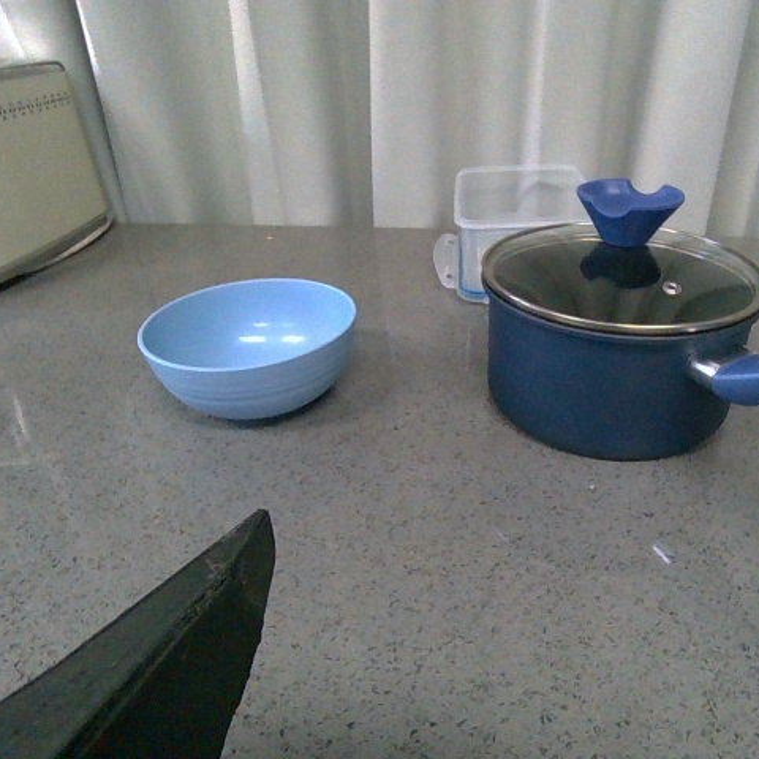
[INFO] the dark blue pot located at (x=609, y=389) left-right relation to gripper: right
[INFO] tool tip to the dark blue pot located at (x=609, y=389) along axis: 22 cm
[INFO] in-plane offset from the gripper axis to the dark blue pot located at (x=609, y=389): 7 cm to the right and 10 cm down
